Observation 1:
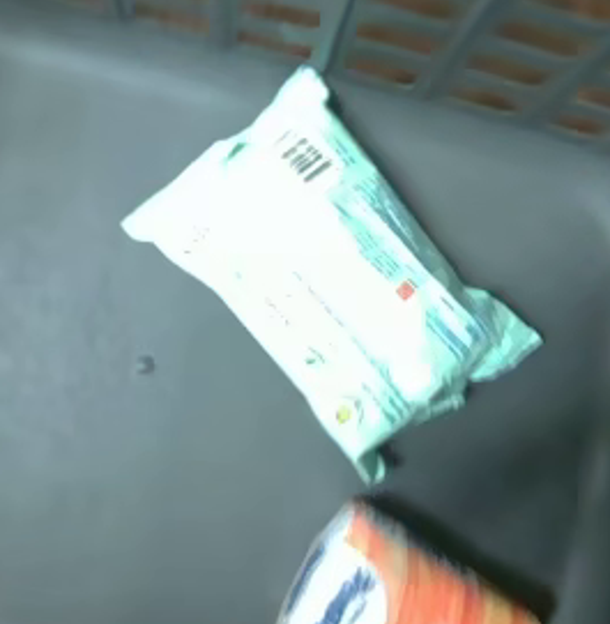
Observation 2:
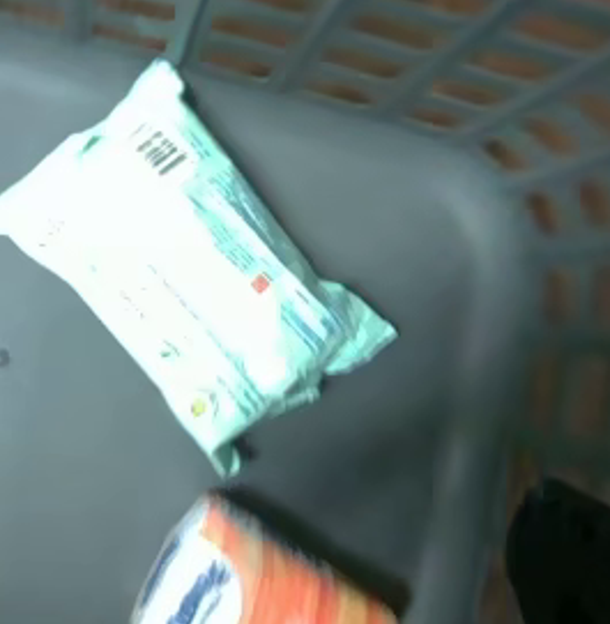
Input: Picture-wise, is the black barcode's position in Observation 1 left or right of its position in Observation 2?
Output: right
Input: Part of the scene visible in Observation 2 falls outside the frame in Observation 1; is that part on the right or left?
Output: right
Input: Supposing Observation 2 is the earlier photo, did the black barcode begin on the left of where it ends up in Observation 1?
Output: yes
